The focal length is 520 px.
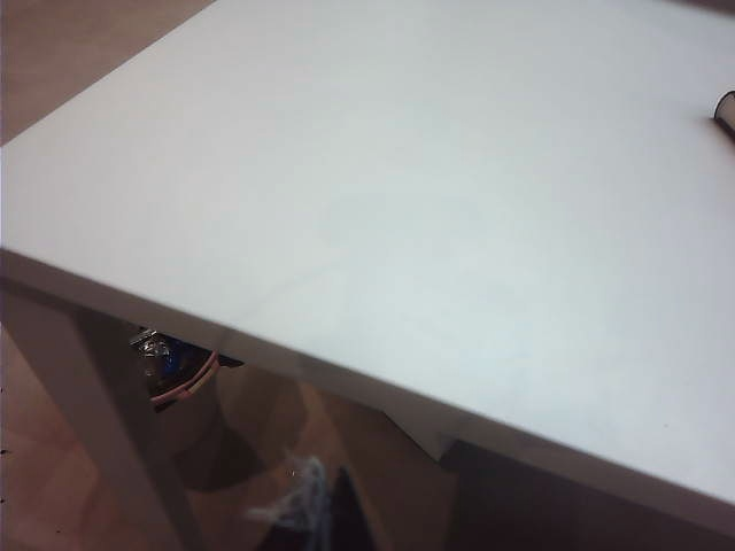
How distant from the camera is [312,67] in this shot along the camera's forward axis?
1.261 feet

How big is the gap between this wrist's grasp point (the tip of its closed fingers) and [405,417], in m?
0.133

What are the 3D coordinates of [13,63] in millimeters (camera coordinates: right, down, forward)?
(-1129, -662, 1612)

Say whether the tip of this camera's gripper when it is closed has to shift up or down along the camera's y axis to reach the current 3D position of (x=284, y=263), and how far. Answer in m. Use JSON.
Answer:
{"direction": "up", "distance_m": 0.044}

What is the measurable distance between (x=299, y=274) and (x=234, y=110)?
0.476 feet

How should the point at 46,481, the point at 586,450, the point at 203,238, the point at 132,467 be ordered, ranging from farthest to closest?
the point at 46,481
the point at 132,467
the point at 203,238
the point at 586,450

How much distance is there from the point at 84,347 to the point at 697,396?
0.317 meters

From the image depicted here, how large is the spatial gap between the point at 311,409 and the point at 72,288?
82.5 cm

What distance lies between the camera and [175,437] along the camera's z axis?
88.9 centimetres

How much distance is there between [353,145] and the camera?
327 mm

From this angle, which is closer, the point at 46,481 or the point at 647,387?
the point at 647,387

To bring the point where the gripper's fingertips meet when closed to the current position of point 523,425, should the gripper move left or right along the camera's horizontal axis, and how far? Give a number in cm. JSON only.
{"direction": "right", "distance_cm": 6.9}

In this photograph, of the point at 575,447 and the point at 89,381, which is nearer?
the point at 575,447

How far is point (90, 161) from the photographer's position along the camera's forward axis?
285 millimetres

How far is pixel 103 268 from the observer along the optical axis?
23.8 cm

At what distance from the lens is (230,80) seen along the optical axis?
35.7 centimetres

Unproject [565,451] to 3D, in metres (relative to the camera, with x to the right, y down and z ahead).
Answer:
(0.076, 0.070, 0.211)

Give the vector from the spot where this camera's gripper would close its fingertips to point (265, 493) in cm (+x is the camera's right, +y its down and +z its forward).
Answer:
(-18.5, 33.9, 81.8)

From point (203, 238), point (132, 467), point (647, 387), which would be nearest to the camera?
point (647, 387)

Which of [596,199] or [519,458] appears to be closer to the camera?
[519,458]

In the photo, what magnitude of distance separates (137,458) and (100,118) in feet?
0.819

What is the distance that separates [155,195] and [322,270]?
9.9 cm

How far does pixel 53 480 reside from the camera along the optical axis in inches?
34.70

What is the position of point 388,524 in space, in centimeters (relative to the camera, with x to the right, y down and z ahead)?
(2.0, 42.5, 89.9)

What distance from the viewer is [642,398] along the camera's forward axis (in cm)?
22.9

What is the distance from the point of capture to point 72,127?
0.990 feet

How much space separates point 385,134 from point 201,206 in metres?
0.130
